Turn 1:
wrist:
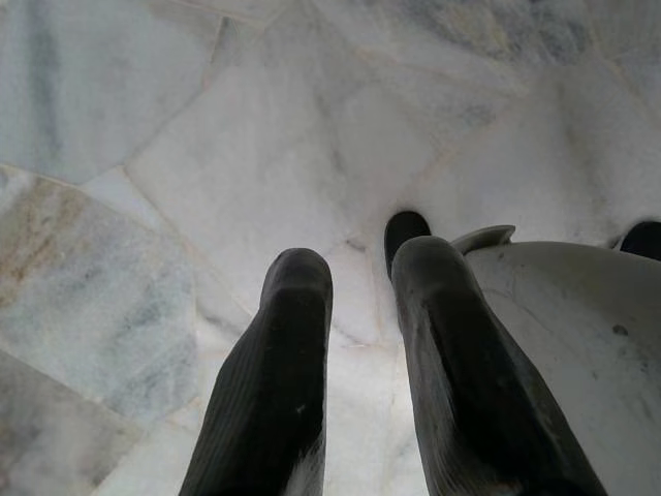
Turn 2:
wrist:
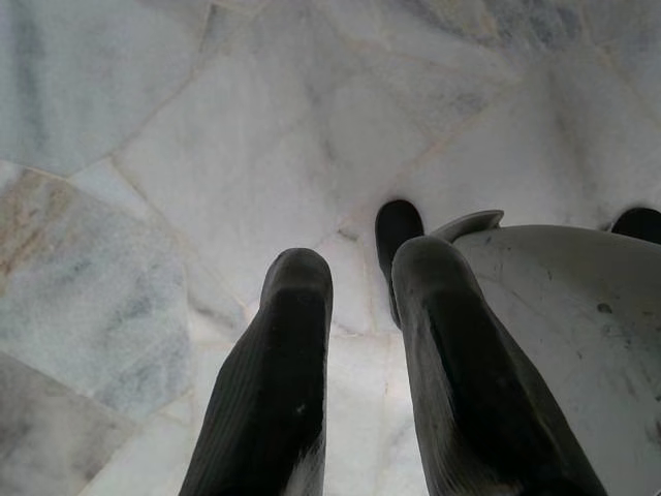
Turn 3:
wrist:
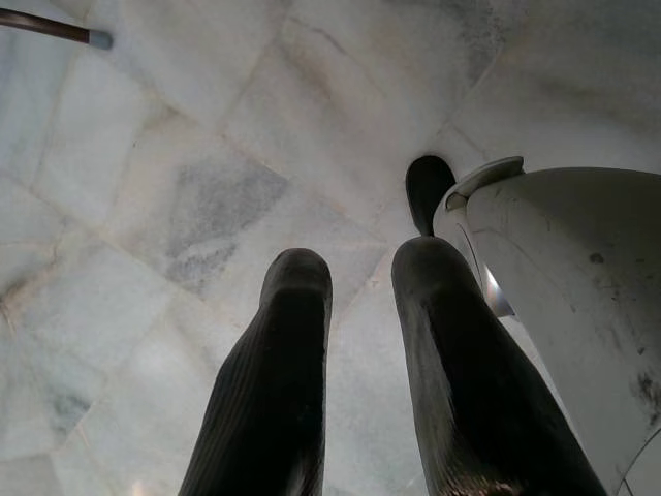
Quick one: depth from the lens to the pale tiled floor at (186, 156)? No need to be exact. The depth is 26 inches.
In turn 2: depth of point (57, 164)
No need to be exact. That's 26 inches.
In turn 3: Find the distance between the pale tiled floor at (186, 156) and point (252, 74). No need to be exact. Close to 6 inches.
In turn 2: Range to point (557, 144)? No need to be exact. The depth is 24 inches.
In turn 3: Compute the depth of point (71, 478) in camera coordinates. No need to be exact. Close to 32 inches.
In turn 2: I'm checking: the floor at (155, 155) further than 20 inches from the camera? Yes
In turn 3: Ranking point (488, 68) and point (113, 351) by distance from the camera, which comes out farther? Looks like point (113, 351).
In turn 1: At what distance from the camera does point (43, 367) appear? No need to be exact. Depth: 28 inches.
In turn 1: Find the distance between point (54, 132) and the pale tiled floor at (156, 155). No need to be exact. approx 7 inches
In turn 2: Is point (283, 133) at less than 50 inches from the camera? Yes
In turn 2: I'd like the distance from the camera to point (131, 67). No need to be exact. It's 25 inches away.
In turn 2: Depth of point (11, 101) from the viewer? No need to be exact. About 26 inches.
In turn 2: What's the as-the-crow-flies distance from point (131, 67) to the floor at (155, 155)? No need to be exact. Just about 5 inches.
